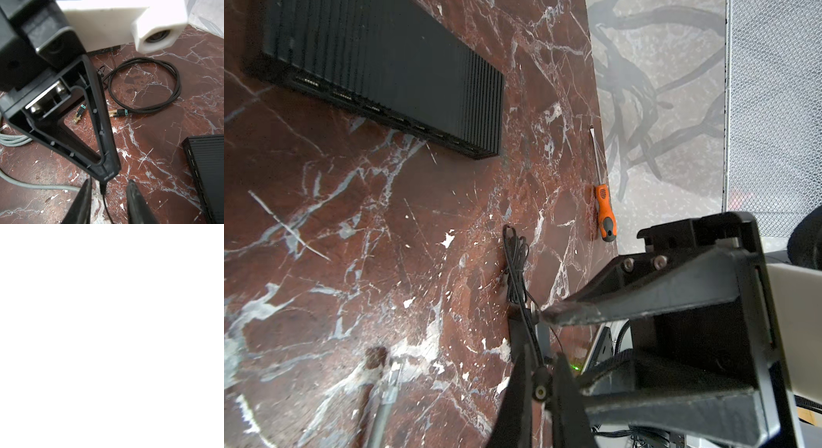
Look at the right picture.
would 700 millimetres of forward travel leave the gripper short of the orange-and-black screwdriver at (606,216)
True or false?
False.
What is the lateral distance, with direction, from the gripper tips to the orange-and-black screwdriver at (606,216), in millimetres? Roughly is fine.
From here, 121 millimetres right.
